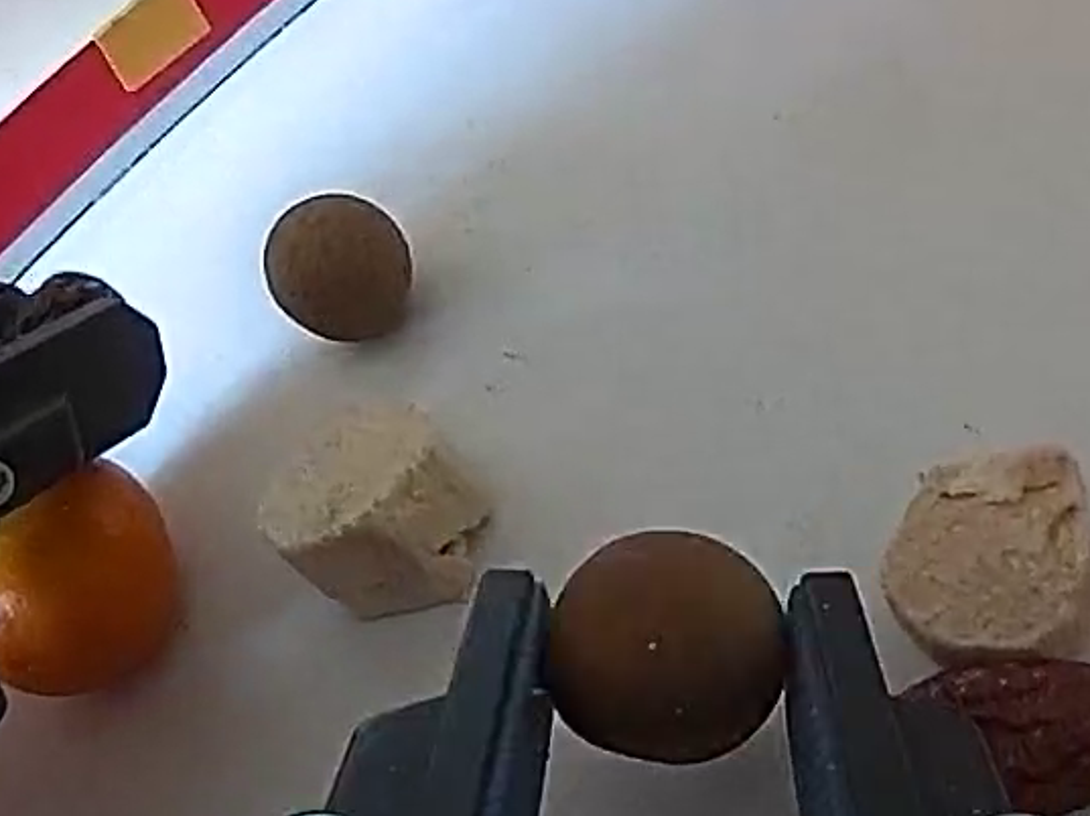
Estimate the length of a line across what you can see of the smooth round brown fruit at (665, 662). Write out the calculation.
Physical size ≈ 2.1 cm
Edge pixels: (653, 759), (681, 533)
Size in the image = sqrt((681 - 653)^2 + (759 - 533)^2) = 228 px
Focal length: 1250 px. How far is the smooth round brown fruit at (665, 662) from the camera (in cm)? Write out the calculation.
Depth = focal length * physical size / size in the image = 1250 * 2.1 / 228 = 11.5 cm
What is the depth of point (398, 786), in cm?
8.8
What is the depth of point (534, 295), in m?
0.192
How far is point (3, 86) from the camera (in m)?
2.415
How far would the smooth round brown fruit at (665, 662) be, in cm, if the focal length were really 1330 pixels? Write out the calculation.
Depth = focal length * physical size / size in the image = 1330 * 2.1 / 228 = 12.2 cm
